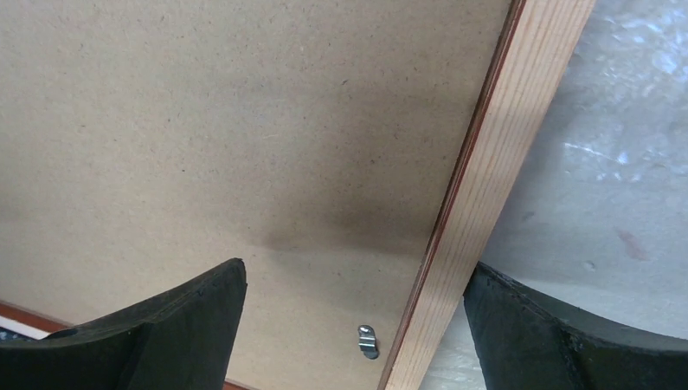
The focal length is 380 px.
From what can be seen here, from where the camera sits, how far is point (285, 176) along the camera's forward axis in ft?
0.475

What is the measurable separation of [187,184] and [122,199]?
41 millimetres

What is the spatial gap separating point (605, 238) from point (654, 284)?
0.091 feet

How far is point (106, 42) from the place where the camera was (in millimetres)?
139

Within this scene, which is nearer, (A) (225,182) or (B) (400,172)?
(B) (400,172)

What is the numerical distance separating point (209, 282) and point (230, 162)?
53mm

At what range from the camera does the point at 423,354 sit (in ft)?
0.515

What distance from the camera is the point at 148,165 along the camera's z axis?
0.533 ft

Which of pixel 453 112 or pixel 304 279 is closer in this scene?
pixel 453 112

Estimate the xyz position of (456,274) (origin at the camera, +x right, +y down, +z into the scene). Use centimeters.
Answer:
(4.0, 2.8, 13.1)

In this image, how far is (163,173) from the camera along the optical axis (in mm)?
162

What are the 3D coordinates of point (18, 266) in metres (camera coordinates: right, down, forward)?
(-0.203, 0.045, 0.238)

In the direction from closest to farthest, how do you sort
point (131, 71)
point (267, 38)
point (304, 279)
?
point (267, 38) → point (131, 71) → point (304, 279)

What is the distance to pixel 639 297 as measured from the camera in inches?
5.27

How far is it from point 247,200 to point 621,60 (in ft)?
0.440

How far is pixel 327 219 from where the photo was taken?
0.149 m

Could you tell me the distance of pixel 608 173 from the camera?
115 mm
